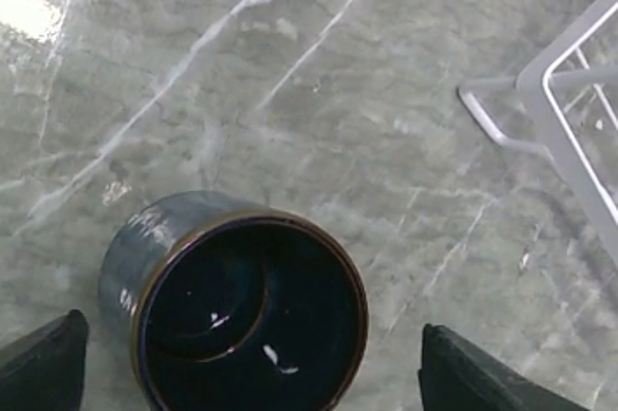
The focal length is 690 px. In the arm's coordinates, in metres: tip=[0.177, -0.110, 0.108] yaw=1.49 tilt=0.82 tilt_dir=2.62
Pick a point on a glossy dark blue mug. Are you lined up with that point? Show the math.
Glossy dark blue mug: at (233, 301)
Where the gripper would land, going straight down: (144, 263)
Offset right in the image ≈ 0.026 m
Offset up in the image ≈ -0.012 m
Image right, in the arm's axes = (cos(yaw), sin(yaw)) = (cos(1.49), sin(1.49)) = (0.081, 0.997)
Image up, in the arm's axes = (-sin(yaw), cos(yaw)) = (-0.997, 0.081)
Move = offset right × image right + offset up × image up = 0.026 × (0.081, 0.997) + (-0.012) × (-0.997, 0.081) = (0.014, 0.025) m
Goal = tip + move = (0.177, -0.110) + (0.014, 0.025) = (0.191, -0.085) m
Length of the move = √(0.014² + 0.025²) = 0.029 m
Lined up (within 0.02 m)? 0.029 ≥ 0.02, so no
